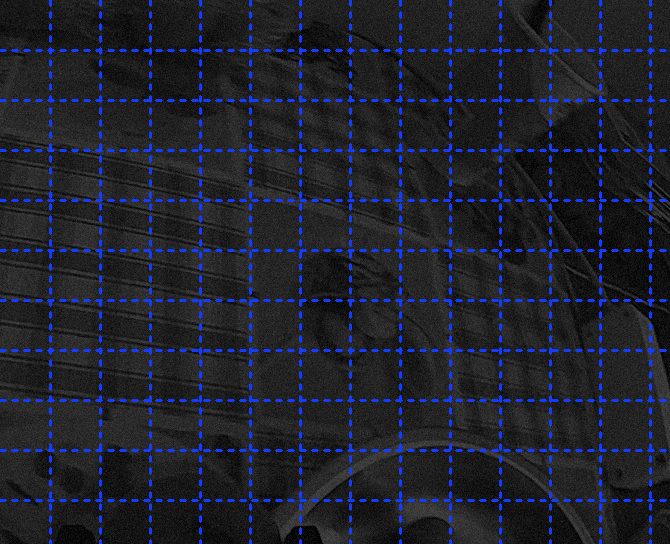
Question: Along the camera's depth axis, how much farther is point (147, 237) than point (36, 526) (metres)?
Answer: ~0.086 m

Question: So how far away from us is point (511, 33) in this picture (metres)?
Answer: ~0.354 m

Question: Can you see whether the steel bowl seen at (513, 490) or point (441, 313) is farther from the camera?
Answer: Point (441, 313)

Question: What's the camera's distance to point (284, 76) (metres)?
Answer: ~0.390 m

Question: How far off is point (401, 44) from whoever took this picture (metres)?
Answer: ~0.487 m

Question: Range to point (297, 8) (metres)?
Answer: ~0.339 m

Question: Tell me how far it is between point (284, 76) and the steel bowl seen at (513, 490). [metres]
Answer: ~0.277 m

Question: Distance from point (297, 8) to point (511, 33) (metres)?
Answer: ~0.128 m

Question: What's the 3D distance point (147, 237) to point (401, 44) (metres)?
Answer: ~0.314 m

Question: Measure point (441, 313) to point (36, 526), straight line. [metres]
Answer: ~0.236 m

